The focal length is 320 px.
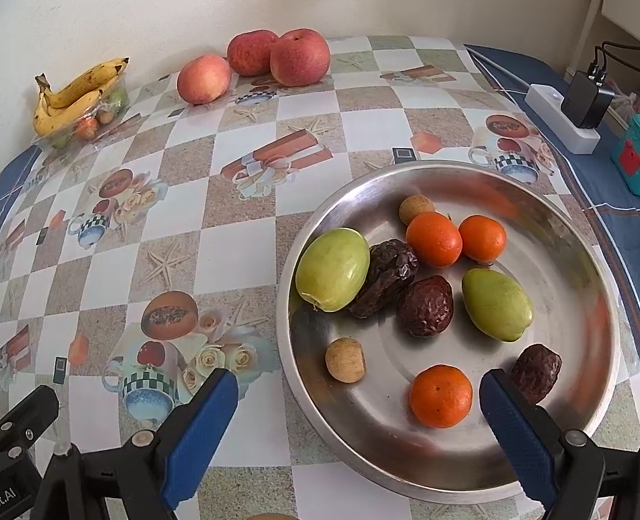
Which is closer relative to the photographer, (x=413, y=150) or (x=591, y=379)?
(x=591, y=379)

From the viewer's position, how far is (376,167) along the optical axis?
271 mm

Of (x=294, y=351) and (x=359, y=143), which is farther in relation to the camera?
(x=359, y=143)

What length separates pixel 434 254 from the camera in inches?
7.69

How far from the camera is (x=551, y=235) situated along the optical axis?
0.201 metres

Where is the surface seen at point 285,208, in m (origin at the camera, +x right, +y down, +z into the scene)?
(-0.029, -0.042, 0.259)

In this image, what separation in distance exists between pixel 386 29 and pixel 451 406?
0.548 meters

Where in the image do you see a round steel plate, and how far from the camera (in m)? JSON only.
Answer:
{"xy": [581, 260], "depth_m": 0.180}

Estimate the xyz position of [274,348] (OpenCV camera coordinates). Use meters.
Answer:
(-0.030, 0.058, 0.201)

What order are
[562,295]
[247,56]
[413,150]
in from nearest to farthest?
[562,295] → [413,150] → [247,56]

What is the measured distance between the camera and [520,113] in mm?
292

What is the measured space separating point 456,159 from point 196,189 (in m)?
0.247

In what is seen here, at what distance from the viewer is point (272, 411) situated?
180 millimetres

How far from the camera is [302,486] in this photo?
0.154 m

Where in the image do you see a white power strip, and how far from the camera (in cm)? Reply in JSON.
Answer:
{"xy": [563, 118], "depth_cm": 27.3}

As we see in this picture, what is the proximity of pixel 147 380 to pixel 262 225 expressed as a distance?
15.1cm

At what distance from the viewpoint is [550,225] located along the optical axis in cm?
20.0

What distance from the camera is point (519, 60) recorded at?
40.6cm

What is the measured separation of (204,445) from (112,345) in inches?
7.53
